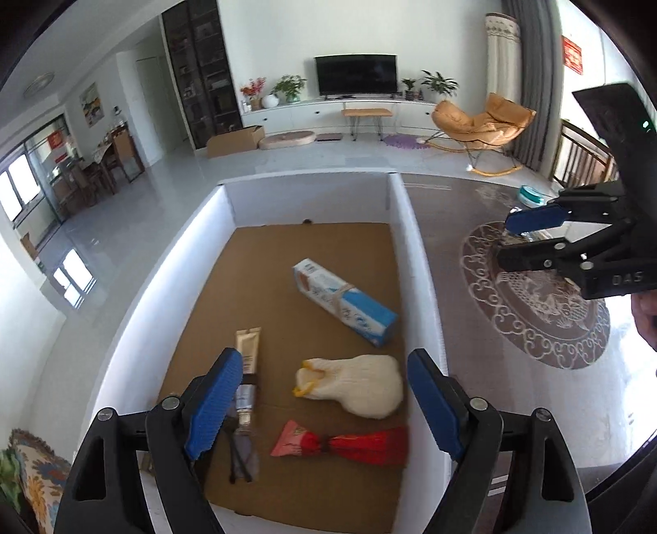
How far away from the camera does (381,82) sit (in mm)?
2123

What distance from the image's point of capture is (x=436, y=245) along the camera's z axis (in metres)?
0.37

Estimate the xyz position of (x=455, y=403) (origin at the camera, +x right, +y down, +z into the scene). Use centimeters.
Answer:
(4.3, 3.8, 6.7)

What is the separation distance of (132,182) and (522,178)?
16.120 ft

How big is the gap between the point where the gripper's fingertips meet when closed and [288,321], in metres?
0.18

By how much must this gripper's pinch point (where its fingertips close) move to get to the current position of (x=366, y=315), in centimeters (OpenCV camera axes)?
(4.5, -0.5, 11.6)

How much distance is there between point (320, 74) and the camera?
6.976 feet

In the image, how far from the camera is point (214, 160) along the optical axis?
99.01 inches

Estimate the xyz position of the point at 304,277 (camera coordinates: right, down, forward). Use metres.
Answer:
(-0.020, -0.008, 0.294)

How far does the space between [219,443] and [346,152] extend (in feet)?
7.68

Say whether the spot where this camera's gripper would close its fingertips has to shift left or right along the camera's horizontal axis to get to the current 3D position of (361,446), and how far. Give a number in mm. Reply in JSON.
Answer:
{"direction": "right", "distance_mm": 35}

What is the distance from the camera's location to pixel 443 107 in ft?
5.47

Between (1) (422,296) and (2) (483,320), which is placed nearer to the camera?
(1) (422,296)

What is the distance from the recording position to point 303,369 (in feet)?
0.79

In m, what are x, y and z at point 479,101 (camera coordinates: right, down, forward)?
(1.911, -2.219, 2.012)

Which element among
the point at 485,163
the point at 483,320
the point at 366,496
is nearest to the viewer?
the point at 366,496

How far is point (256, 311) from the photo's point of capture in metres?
0.32

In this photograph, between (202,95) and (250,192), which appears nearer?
(250,192)

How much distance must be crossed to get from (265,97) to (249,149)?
2.293 feet

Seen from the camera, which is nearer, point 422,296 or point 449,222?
point 422,296

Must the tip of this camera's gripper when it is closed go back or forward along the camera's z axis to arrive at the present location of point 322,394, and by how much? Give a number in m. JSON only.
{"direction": "forward", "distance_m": 0.090}

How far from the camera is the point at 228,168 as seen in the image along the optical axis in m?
2.22

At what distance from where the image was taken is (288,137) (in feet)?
7.90

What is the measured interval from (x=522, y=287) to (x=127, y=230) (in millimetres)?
2636

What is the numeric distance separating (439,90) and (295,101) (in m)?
1.70

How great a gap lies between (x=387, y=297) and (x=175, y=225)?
72.31 inches

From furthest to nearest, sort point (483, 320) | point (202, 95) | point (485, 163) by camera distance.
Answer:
point (202, 95) > point (485, 163) > point (483, 320)
